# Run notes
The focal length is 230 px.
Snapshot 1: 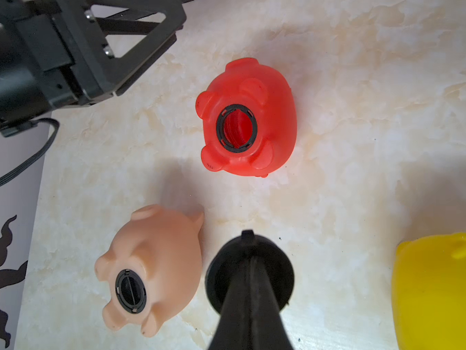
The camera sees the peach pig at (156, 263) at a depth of 24 cm.
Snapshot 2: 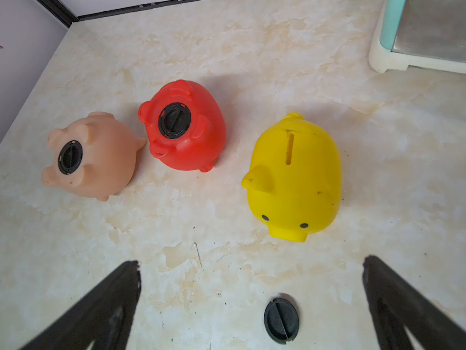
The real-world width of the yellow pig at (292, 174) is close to 10 cm.
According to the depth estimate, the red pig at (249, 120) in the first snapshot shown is 23 cm from the camera.
